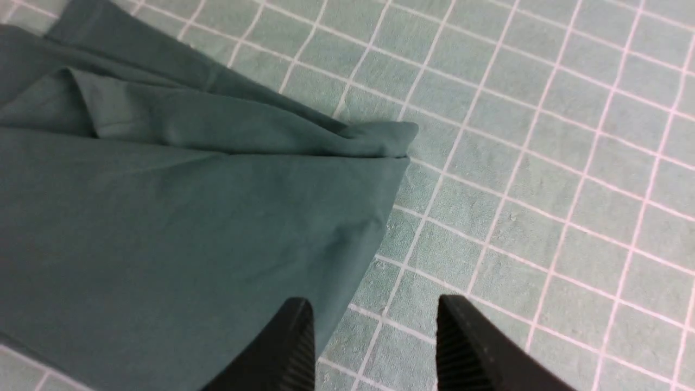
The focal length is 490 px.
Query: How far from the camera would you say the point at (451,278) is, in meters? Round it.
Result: That's 0.34m.
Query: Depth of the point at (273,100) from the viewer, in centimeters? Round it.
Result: Roughly 38cm.
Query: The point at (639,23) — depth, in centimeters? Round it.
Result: Roughly 41cm from the viewpoint.
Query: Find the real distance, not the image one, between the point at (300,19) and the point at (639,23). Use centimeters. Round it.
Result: Just about 28cm.
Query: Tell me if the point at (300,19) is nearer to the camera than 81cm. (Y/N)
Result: Y.
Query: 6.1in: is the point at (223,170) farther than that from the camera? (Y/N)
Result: Y.
